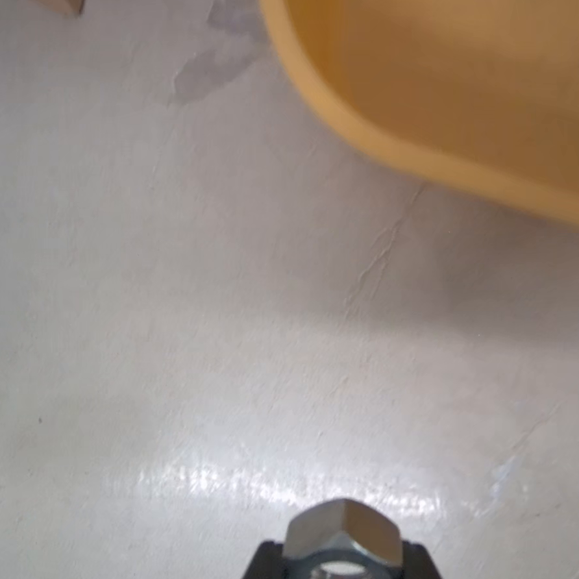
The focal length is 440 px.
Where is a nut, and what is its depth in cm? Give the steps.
Position in the image: (343, 541)
Opposite edges: (287, 567), (400, 567)
Apparent size = 400 − 287 = 113 px
True size ≈ 2.2 cm
Depth = focal length × true size ÷ apparent size = 440 × 2.2 ÷ 113 = 8.6 cm
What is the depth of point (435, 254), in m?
0.175
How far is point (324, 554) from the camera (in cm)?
8.2
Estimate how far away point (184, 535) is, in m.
0.197
